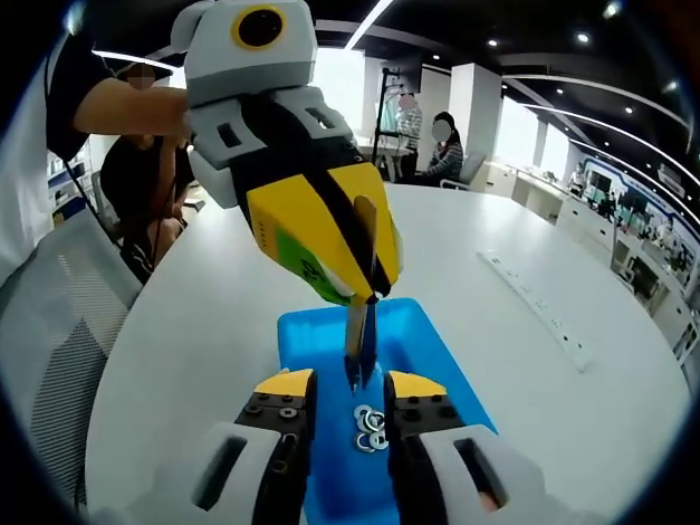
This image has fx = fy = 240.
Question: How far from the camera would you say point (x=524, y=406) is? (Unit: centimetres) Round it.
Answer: 15 centimetres

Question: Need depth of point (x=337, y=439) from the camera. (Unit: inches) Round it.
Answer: 5 inches

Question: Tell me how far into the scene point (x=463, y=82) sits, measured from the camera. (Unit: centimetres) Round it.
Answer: 275 centimetres

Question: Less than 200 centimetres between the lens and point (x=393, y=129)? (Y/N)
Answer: Y

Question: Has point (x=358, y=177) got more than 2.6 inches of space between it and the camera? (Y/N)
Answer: Y

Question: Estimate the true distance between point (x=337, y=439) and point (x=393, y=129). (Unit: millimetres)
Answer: 1952 millimetres

